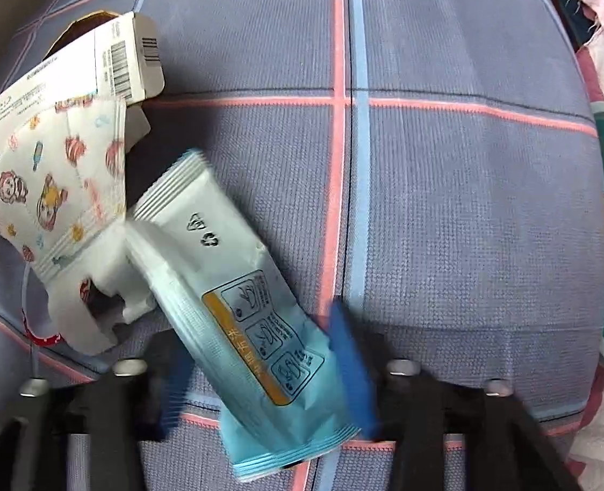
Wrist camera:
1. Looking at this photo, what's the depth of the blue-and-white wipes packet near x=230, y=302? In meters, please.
0.112 m
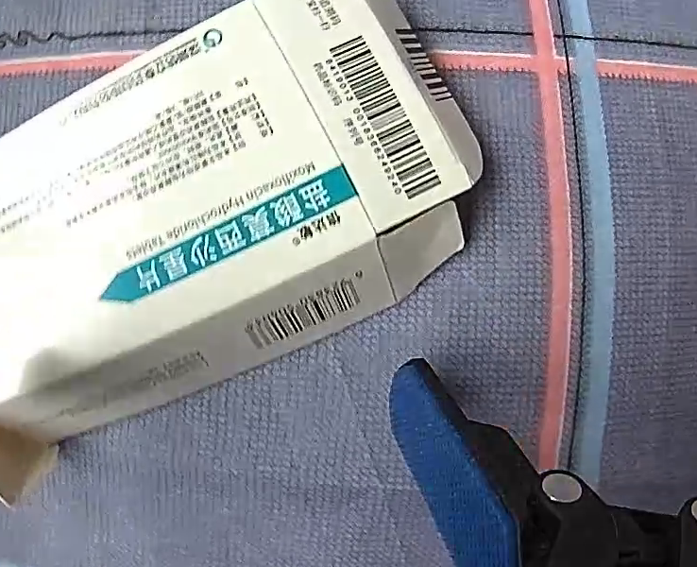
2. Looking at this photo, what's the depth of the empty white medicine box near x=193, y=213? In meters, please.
0.114 m
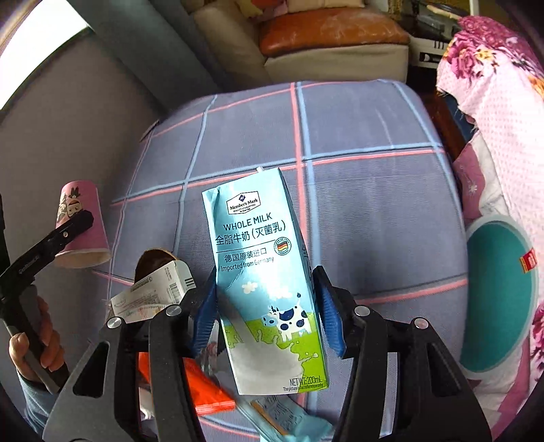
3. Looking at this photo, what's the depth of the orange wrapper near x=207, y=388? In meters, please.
0.119 m
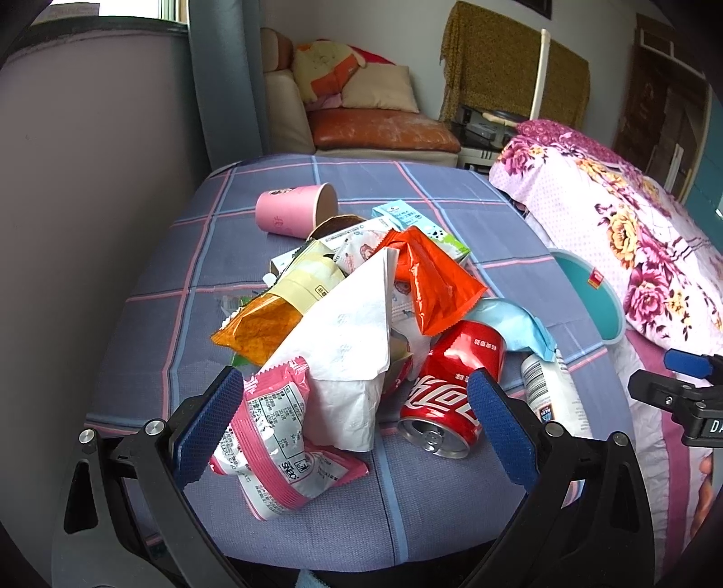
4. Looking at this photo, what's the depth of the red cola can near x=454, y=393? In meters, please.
0.160 m
